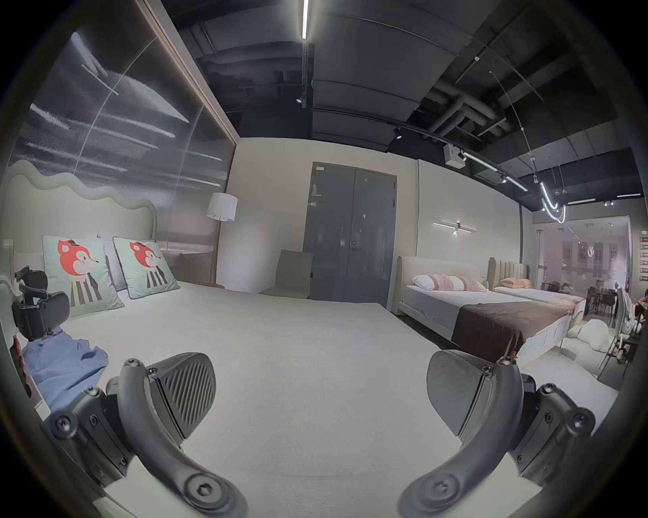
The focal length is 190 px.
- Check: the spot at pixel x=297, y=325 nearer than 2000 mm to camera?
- Yes
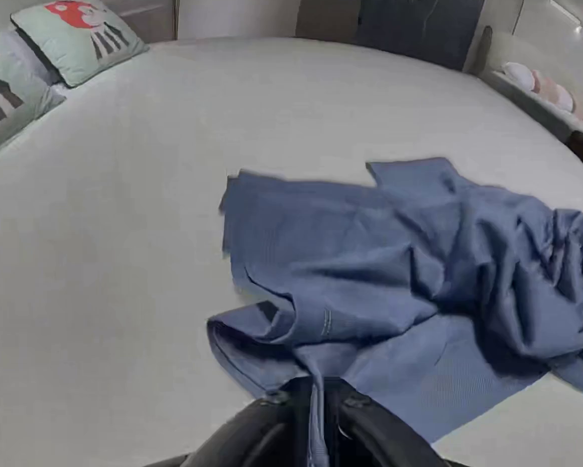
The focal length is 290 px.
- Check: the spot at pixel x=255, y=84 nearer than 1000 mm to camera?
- Yes
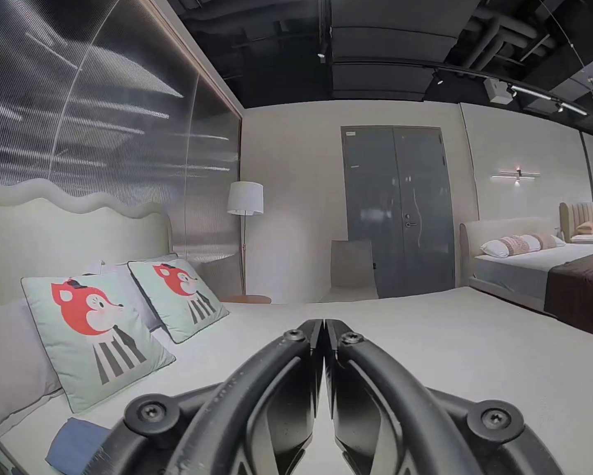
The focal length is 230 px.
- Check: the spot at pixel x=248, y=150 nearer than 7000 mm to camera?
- Yes
